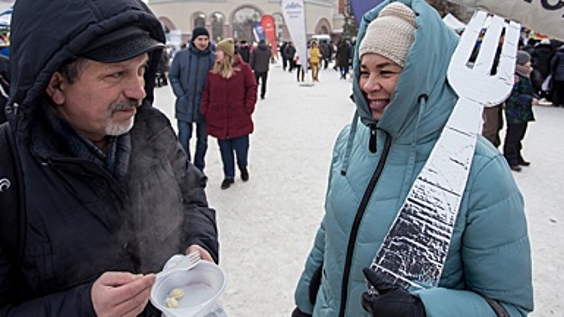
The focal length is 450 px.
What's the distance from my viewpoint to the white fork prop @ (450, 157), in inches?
~38.5 inches.

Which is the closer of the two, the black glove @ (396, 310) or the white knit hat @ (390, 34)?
The black glove.

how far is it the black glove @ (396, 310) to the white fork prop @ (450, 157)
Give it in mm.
~336 millimeters.

